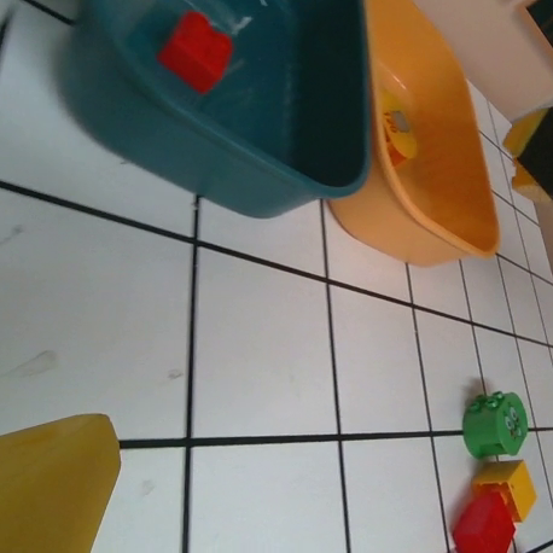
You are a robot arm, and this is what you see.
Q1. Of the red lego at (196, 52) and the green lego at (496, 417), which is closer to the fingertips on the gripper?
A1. red lego

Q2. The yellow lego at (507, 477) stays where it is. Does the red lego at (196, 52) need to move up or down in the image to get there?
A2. down

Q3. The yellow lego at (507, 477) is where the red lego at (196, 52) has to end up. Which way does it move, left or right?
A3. right

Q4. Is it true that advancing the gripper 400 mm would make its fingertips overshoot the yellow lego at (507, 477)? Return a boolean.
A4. True

